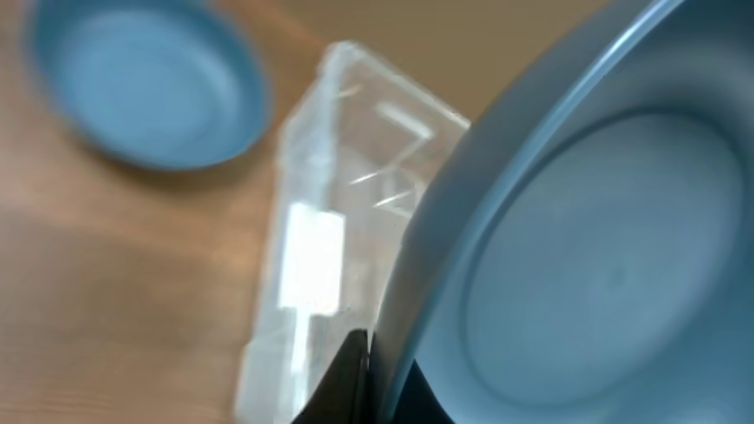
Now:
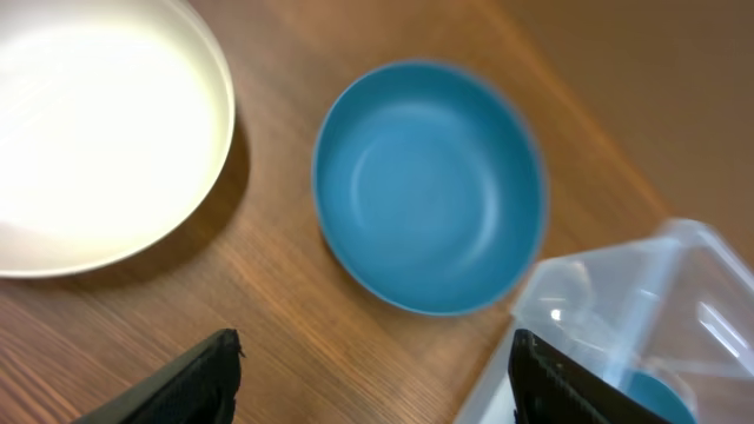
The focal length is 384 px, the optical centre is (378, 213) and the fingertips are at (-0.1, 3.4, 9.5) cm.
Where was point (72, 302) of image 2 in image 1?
out of view
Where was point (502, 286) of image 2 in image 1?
[253, 135]
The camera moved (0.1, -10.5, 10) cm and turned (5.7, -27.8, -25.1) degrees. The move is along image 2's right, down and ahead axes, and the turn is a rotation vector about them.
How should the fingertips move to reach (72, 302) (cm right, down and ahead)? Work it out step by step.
Match in image 1: out of view, so can't triangulate
Estimated depth ≈ 25.0 cm
Right of the camera ≈ -20.3 cm
Down from the camera ≈ 5.9 cm
From the fingertips = (right, down, depth) − fingertips = (-20.3, 5.9, 25.0) − (-0.1, 3.4, 9.5) = (-20.2, 2.5, 15.5) cm
If I closed now, would that point be between the fingertips? no
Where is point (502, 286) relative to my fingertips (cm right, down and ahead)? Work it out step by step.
Match in image 1: (253, 135)
Lens distortion: small
Without the rotation = (253, 135) rotated by (-5.7, 27.8, 25.1) degrees = (474, 171)
Disparity in y = 171 − 286 = -115 px
Pixels from centre = 171 − 213 = -42 px
Depth = (focal length × move down − pixels from centre × move ahead) ÷ disparity = (384 × (-10.5) − (-42) × 10) ÷ (-115) = (-4032 − (-420)) ÷ (-115) = -3612 ÷ (-115) = 31.4 cm
Right of the camera = (x − centre x) × depth ÷ focal length = (502 − 378) × 31.4 ÷ 384 = 10.1 cm
Down from the camera = (y − centre y) × depth ÷ focal length = (286 − 213) × 31.4 ÷ 384 = 6.0 cm
From the fingertips = (right, down, depth) − fingertips = (10.1, 6.0, 31.4) − (-0.1, 3.4, 9.5) = (10.2, 2.6, 21.9) cm
If I closed now, would that point be between the fingertips? no
